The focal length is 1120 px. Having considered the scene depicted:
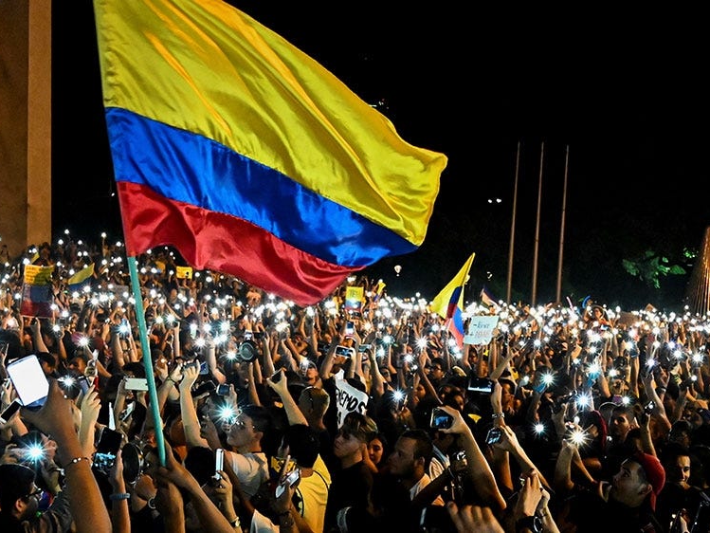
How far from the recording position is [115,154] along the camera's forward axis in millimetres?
5718

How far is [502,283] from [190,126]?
40.9 m

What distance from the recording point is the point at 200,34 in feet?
19.7

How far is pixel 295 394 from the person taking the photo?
9.17 meters

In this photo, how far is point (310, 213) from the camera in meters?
6.66

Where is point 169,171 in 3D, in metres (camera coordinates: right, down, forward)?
(-0.99, -0.51, 5.98)

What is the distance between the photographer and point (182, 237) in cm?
612

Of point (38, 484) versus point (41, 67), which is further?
point (41, 67)

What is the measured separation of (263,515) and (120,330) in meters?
8.06

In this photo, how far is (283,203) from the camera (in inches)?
259

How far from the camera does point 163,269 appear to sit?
2806 cm

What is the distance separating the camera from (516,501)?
463cm

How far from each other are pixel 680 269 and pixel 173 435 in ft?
143

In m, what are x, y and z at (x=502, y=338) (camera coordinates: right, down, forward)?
(2.41, 1.17, 18.30)

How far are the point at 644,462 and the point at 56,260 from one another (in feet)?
81.1

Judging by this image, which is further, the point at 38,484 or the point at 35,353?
the point at 35,353

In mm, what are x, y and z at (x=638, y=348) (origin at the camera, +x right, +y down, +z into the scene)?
(4545, 1315, 18050)

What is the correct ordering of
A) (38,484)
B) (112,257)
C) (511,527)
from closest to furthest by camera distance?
(511,527) < (38,484) < (112,257)

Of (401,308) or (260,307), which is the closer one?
(260,307)

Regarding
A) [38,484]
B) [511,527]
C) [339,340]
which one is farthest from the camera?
[339,340]

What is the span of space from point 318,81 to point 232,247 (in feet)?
3.50

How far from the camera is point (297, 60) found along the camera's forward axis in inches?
247

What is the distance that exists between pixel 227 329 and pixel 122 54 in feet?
27.5
